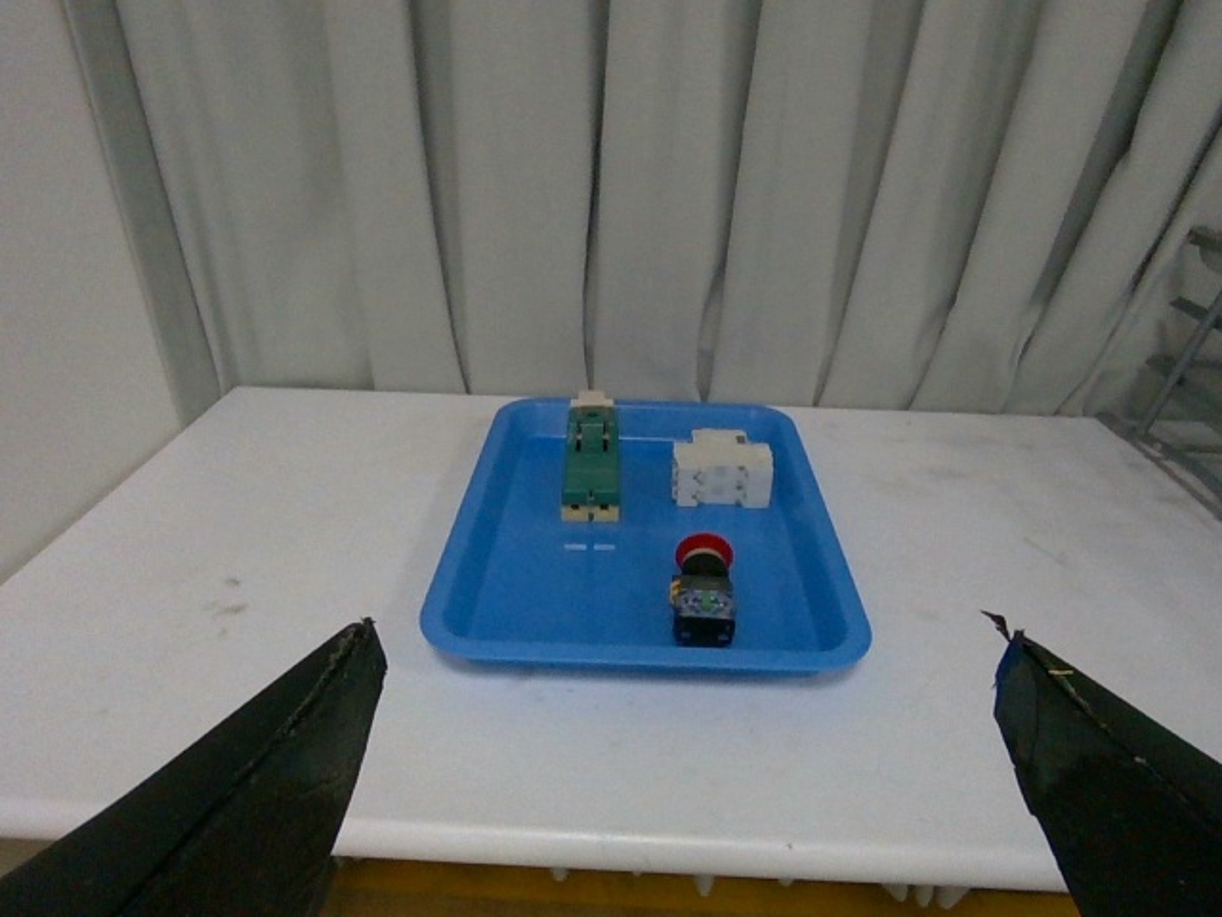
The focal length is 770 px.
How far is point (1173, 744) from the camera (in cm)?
7.8
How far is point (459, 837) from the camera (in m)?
0.359
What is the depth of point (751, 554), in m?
0.546
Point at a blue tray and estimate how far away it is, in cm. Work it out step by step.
Pixel: (531, 587)
Opposite edges: (452, 529), (838, 542)
Apparent span = √((838 − 452)² + (542 − 529)²) = 386 px
True span ≈ 25.8 cm
Depth = focal length × true span / apparent span = 770 × 25.8 / 386 = 51.5 cm
